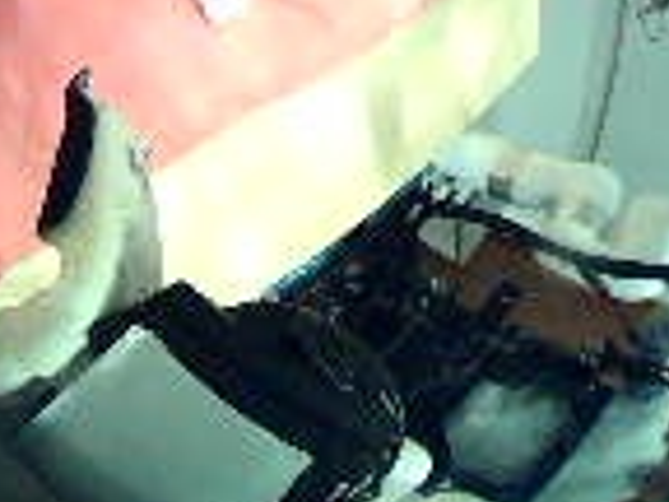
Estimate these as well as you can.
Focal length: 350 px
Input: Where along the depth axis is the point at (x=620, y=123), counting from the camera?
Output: 1079mm
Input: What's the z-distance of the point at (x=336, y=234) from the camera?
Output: 492mm
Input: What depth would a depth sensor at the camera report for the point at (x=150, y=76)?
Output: 193mm
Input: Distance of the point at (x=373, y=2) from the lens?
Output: 265mm
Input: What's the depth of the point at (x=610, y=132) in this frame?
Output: 1131mm
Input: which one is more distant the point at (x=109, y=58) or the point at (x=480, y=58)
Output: The point at (x=480, y=58)
